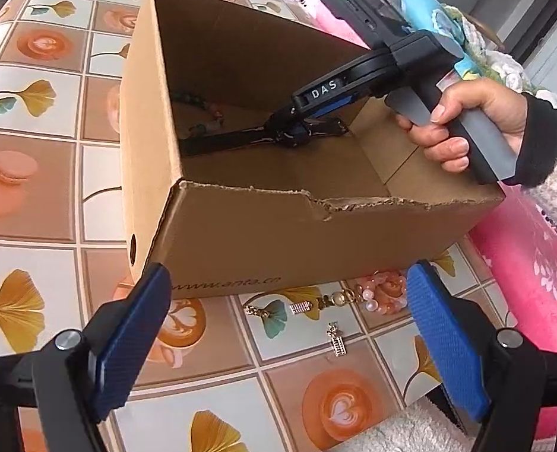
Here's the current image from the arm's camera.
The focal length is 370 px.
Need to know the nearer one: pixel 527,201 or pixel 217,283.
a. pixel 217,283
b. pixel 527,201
a
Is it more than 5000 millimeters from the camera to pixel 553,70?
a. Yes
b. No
b
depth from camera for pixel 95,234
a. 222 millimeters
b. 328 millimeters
a
